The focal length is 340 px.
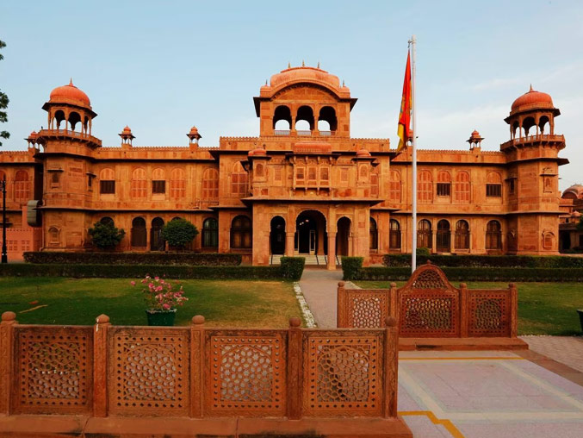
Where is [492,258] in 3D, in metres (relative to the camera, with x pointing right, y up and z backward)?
(11.72, -2.29, -19.96)

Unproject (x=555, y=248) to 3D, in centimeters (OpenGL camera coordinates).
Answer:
(2125, -238, -2759)

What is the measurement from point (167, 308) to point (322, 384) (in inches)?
181

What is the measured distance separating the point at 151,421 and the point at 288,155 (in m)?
19.1

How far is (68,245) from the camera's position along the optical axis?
84.3 ft

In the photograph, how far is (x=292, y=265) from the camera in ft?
54.3

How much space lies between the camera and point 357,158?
22.2 meters

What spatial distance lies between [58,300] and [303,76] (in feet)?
75.8

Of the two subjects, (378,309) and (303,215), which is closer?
(378,309)

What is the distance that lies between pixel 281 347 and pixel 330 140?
2443 centimetres

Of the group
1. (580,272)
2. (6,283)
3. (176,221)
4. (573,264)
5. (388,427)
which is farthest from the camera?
(176,221)

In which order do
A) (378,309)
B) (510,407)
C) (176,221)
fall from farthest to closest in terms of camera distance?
(176,221)
(378,309)
(510,407)

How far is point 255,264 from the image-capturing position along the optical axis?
2120 centimetres

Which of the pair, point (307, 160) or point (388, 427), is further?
point (307, 160)

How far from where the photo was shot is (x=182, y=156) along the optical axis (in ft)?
92.4

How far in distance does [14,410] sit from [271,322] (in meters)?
5.71

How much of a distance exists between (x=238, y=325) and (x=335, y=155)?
50.6 ft

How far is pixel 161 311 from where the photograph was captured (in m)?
7.58

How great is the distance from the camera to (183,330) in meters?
3.76

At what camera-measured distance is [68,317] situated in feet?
28.7

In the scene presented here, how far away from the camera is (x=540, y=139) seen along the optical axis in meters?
27.3

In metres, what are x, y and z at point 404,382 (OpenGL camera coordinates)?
(1.78, -2.58, -5.36)
